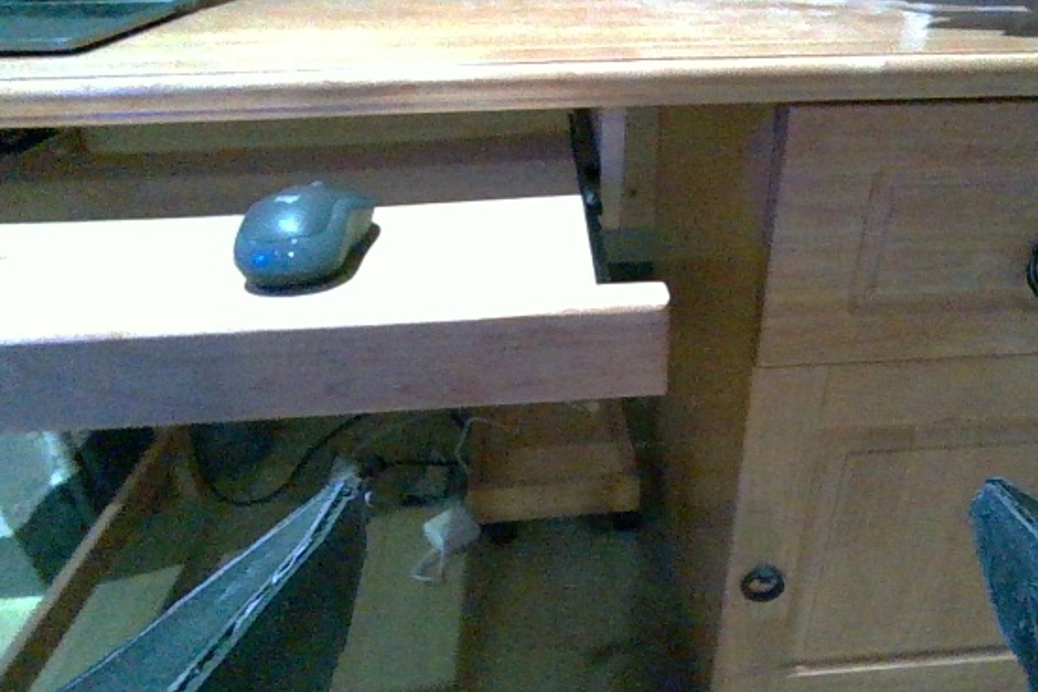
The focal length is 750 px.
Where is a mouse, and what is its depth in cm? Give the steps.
Location: (299, 234)
Edge pixels: (235, 235), (363, 235)
Span in pixels = 363 − 235 = 128 px
True span ≈ 6.0 cm
Distance from the camera = focal length × true span ÷ span in pixels = 750 × 6.0 ÷ 128 = 35.2 cm
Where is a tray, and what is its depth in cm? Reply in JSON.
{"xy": [416, 322], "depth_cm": 31.0}
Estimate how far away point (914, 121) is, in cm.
47.1
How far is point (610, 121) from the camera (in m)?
0.476
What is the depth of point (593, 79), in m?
0.442
